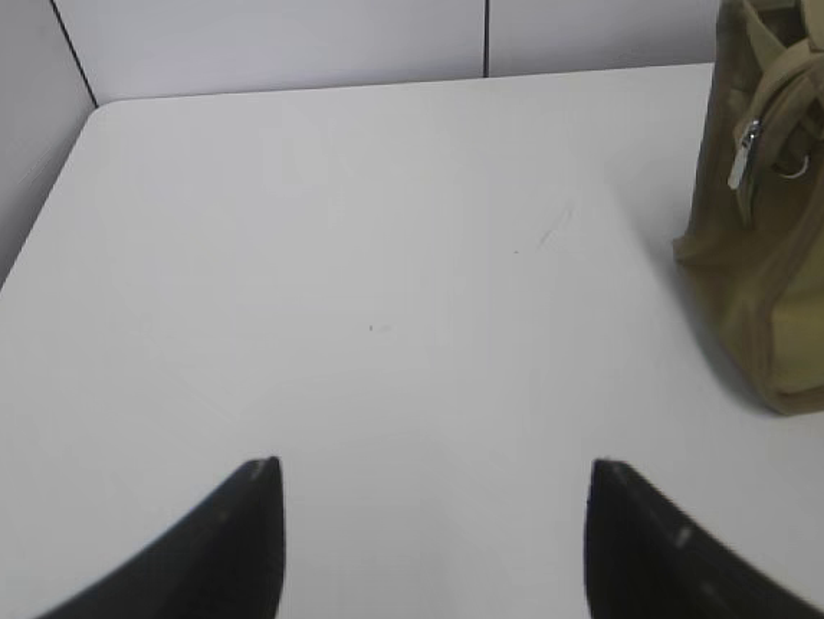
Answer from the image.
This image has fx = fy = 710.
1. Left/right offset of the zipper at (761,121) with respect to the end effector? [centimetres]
Right by 17.0 cm
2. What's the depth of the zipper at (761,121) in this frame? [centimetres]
36.5 cm
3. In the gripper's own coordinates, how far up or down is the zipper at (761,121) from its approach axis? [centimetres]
Up by 3.7 cm
